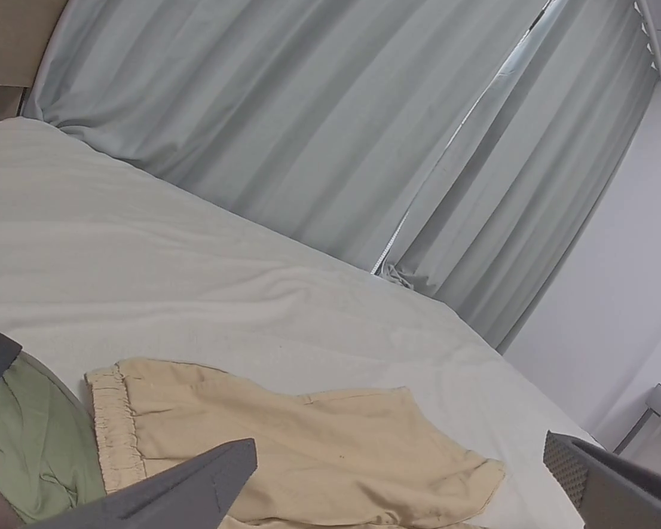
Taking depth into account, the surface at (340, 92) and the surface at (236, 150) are 400 millimetres apart.
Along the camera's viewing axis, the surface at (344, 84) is 1000 millimetres out.
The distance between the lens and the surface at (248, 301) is 549 millimetres.
